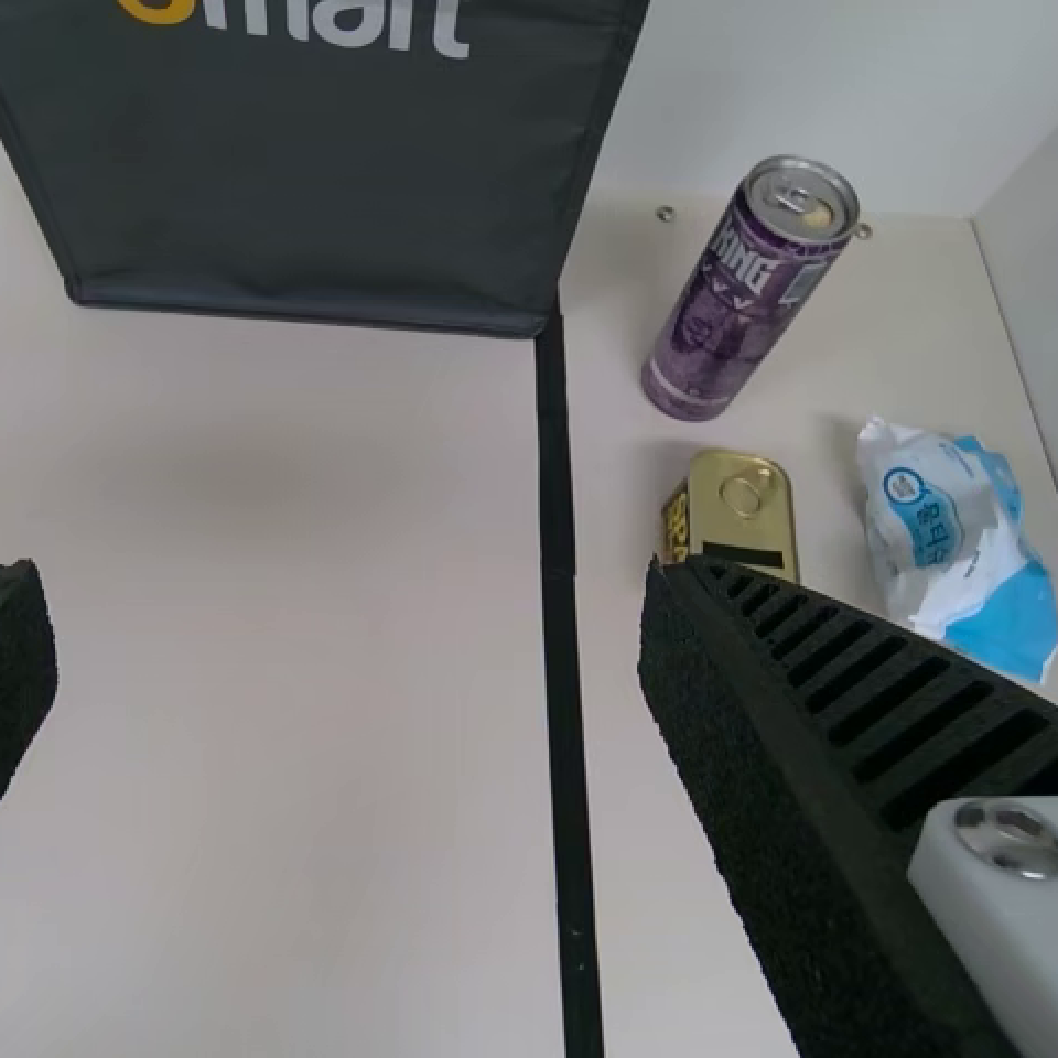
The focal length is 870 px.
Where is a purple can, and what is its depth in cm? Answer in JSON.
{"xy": [750, 287], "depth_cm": 41.6}
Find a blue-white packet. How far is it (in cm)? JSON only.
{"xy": [959, 543], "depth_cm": 43.4}
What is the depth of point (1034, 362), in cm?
54.3
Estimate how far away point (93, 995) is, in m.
0.37
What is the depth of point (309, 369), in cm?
51.6
